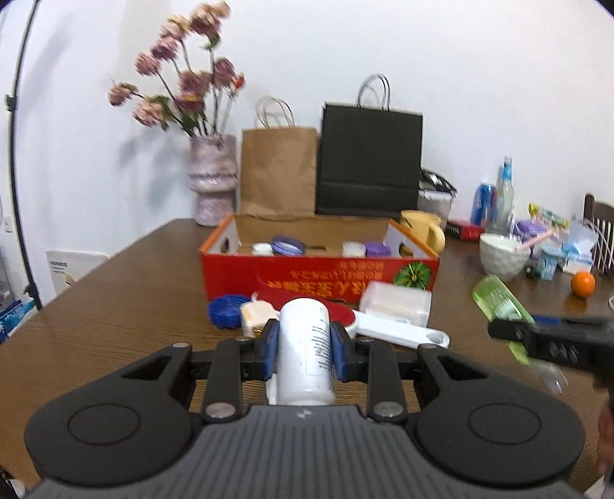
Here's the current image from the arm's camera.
Query: What depth does the camera see the wooden table seen at (114,307) at? (in millimetres) Reply in plain English.
Result: Somewhere near 337 millimetres.
Query: How far into the scene is the red-and-white lint brush seen at (383,326), counting from the camera? (in millimetres) Reply in plain English.
Result: About 302 millimetres from the camera.
Query: In terms of depth, which comes first from the camera: the red cardboard box seen at (318,275) or pixel (192,61)? Reply in plain English.
Result: The red cardboard box seen at (318,275) is closer to the camera.
